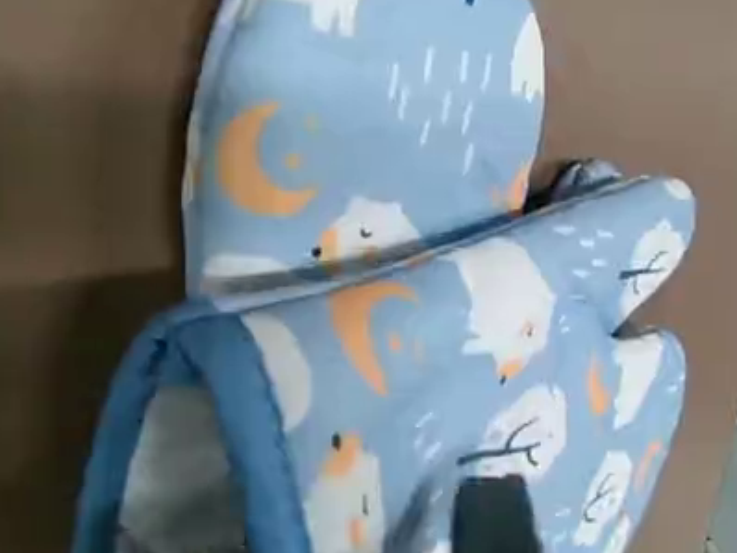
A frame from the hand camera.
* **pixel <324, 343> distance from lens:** 13.3 centimeters.
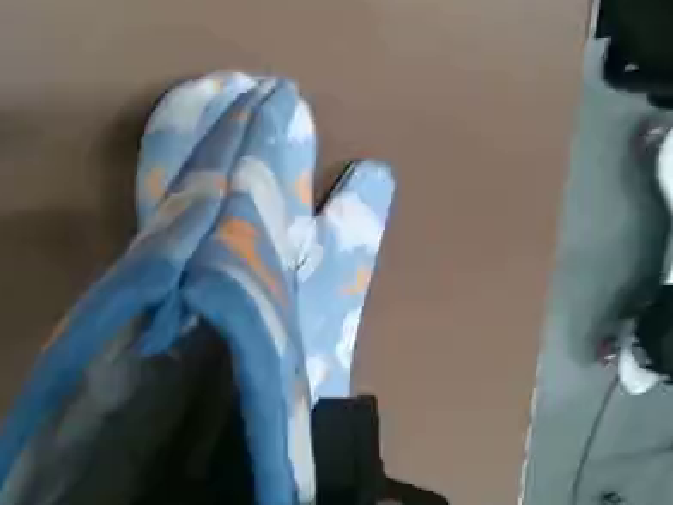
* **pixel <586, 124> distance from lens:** 171.1 centimeters.
